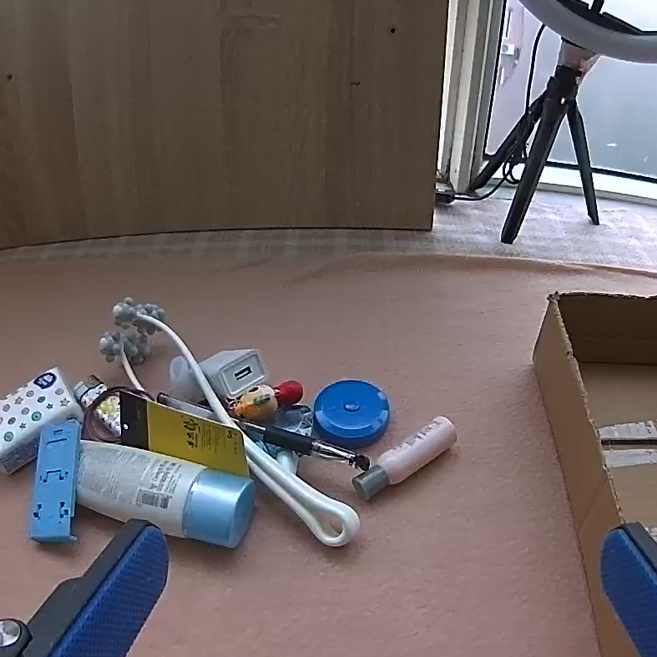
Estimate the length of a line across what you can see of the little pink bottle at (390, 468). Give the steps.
Physical size ≈ 7.4 cm
Edge pixels: (355, 492), (454, 426)
Size in the image = √((454 - 355)² + (492 - 426)²) = 119 px
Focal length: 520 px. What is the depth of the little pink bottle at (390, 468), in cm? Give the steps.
Depth = focal length × physical size / size in the image = 520 × 7.4 / 119 = 32.3 cm
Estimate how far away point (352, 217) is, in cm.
51.1
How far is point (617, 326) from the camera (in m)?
0.362
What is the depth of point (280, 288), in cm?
43.8
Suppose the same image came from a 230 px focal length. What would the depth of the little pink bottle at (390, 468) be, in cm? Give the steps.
Depth = focal length × physical size / size in the image = 230 × 7.4 / 119 = 14.3 cm
